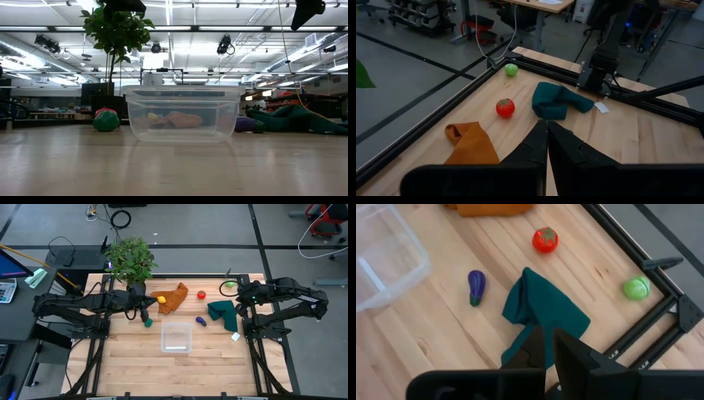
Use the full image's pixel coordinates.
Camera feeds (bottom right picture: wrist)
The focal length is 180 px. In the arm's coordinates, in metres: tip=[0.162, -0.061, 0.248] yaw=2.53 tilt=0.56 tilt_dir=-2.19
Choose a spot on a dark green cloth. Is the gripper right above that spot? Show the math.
Dark green cloth: pixel (543, 315)
Where the gripper would land: (533, 338)
Offset right in the picture ≈ 0.016 m
Offset up in the picture ≈ 0.040 m
Picture right, in the arm's axes = (cos(yaw), sin(yaw)) = (cos(2.53), sin(2.53)) = (-0.819, 0.574)
Picture up, in the arm's axes = (-sin(yaw), cos(yaw)) = (-0.574, -0.819)
Move = offset right × picture right + offset up × picture up = 0.016 × (-0.819, 0.574) + 0.040 × (-0.574, -0.819) = (-0.036, -0.024) m
Target = tip + move = (0.162, -0.061) + (-0.036, -0.024) = (0.126, -0.085) m
Length of the move = √((-0.036)² + (-0.024)²) = 0.043 m
Lined up (within 0.02 m)? 0.043 ≥ 0.02, so no
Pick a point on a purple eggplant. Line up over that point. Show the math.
Purple eggplant: pixel (476, 284)
Where the gripper would land: (533, 338)
Offset right in the picture ≈ -0.115 m
Offset up in the picture ≈ 0.104 m
Picture right, in the arm's axes = (cos(yaw), sin(yaw)) = (cos(2.53), sin(2.53)) = (-0.819, 0.574)
Picture up, in the arm's axes = (-sin(yaw), cos(yaw)) = (-0.574, -0.819)
Move = offset right × picture right + offset up × picture up = -0.115 × (-0.819, 0.574) + 0.104 × (-0.574, -0.819) = (0.034, -0.151) m
Target = tip + move = (0.162, -0.061) + (0.034, -0.151) = (0.196, -0.212) m
Length of the move = √(0.034² + (-0.151)²) = 0.155 m
Lined up before moving (within 0.02 m)? 0.155 ≥ 0.02, so no
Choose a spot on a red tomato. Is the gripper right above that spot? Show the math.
Red tomato: pixel (545, 239)
Where the gripper would land: (533, 338)
Offset right in the picture ≈ 0.022 m
Offset up in the picture ≈ 0.195 m
Picture right, in the arm's axes = (cos(yaw), sin(yaw)) = (cos(2.53), sin(2.53)) = (-0.819, 0.574)
Picture up, in the arm's axes = (-sin(yaw), cos(yaw)) = (-0.574, -0.819)
Move = offset right × picture right + offset up × picture up = 0.022 × (-0.819, 0.574) + 0.195 × (-0.574, -0.819) = (-0.130, -0.147) m
Target = tip + move = (0.162, -0.061) + (-0.130, -0.147) = (0.032, -0.208) m
Length of the move = √((-0.130)² + (-0.147)²) = 0.196 m
Lined up (within 0.02 m)? 0.196 ≥ 0.02, so no
